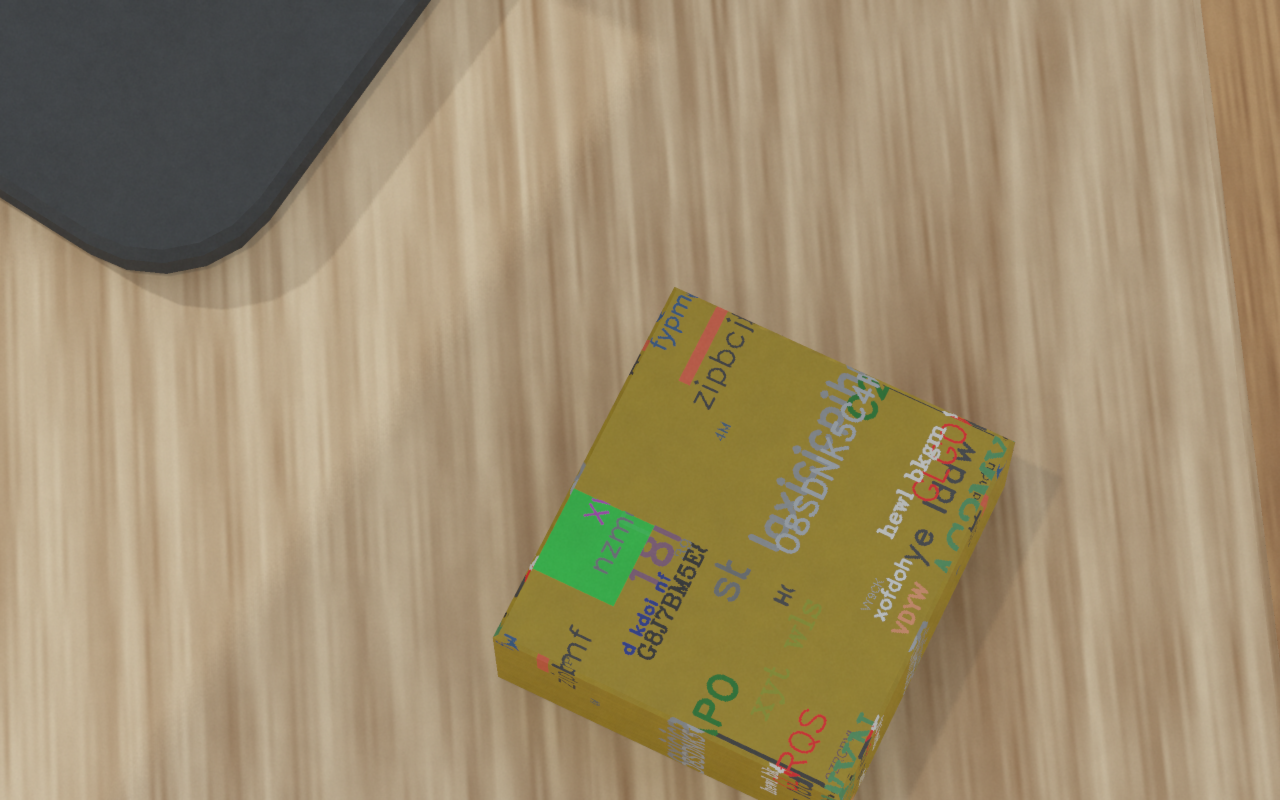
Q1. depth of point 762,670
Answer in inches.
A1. 31.5

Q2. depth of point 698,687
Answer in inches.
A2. 31.4

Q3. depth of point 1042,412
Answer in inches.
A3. 33.3

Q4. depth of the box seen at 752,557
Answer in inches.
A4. 31.7

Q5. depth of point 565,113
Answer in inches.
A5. 34.1

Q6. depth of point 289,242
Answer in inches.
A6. 33.8

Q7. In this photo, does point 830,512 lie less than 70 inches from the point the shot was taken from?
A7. Yes.

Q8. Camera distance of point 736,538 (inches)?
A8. 31.8

